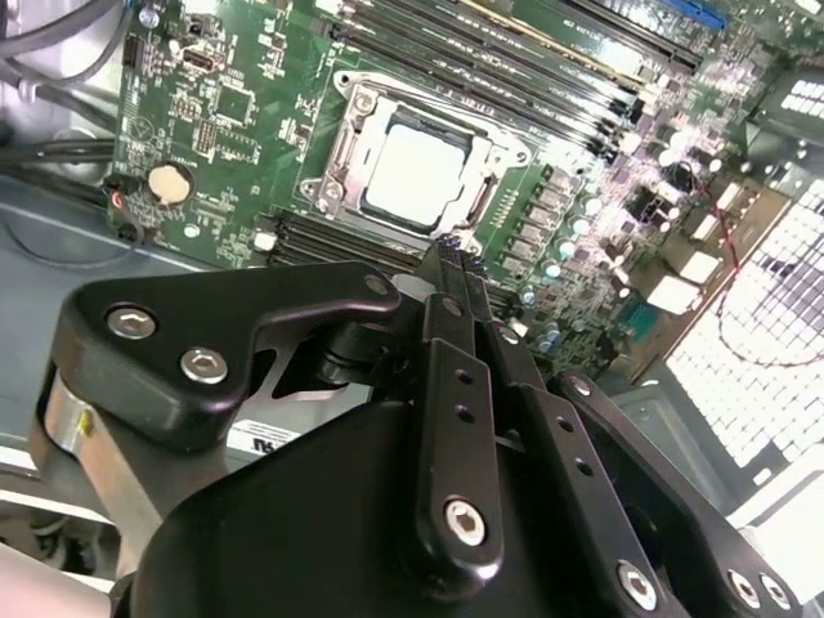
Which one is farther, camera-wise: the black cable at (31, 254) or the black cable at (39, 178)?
black cable at (39, 178)
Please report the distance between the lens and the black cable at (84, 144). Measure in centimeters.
26.0
